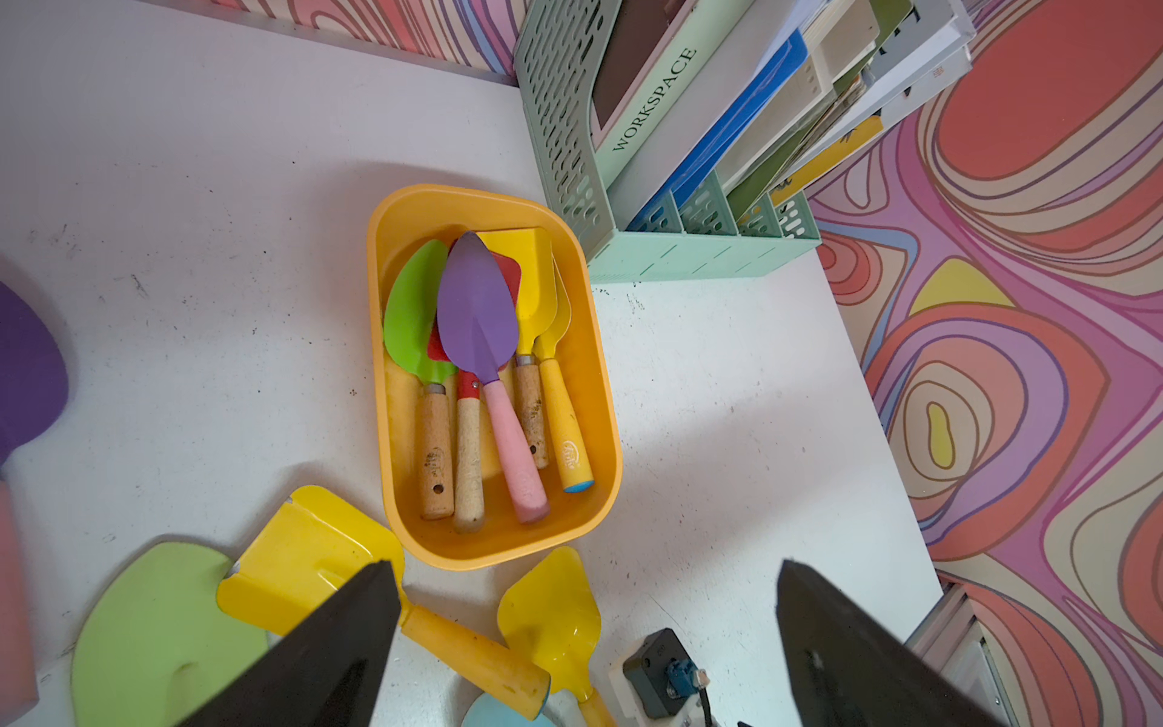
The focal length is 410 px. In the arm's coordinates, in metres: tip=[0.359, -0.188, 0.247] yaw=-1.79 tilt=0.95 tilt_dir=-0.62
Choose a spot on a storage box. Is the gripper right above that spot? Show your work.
Storage box: at (607, 403)
Spot straight below the gripper: (440, 553)
Error right in the image ~ 0.114 m
Error up in the image ~ 0.097 m
Image right, in the arm's axes = (cos(yaw), sin(yaw)) = (cos(-1.79), sin(-1.79)) = (-0.217, -0.976)
Image up, in the arm's axes = (-sin(yaw), cos(yaw)) = (0.976, -0.217)
Move = error right * image right + error up * image up = 0.114 * (-0.217, -0.976) + 0.097 * (0.976, -0.217) = (0.070, -0.132) m
Target = tip + move = (0.359, -0.188) + (0.070, -0.132) = (0.429, -0.320) m
Distance to move = sqrt(0.070**2 + (-0.132)**2) = 0.149 m
Lined up (within 0.02 m)? 0.149 >= 0.02, so no
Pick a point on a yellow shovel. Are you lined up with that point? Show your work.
Yellow shovel: at (555, 610)
Spot straight below the gripper: (440, 553)
Error right in the image ~ 0.100 m
Error up in the image ~ -0.042 m
Image right, in the arm's axes = (cos(yaw), sin(yaw)) = (cos(-1.79), sin(-1.79)) = (-0.217, -0.976)
Image up, in the arm's axes = (-sin(yaw), cos(yaw)) = (0.976, -0.217)
Move = error right * image right + error up * image up = 0.100 * (-0.217, -0.976) + (-0.042) * (0.976, -0.217) = (-0.063, -0.088) m
Target = tip + move = (0.359, -0.188) + (-0.063, -0.088) = (0.296, -0.276) m
Distance to move = sqrt((-0.063)**2 + (-0.088)**2) = 0.108 m
Lined up (within 0.02 m)? 0.108 >= 0.02, so no
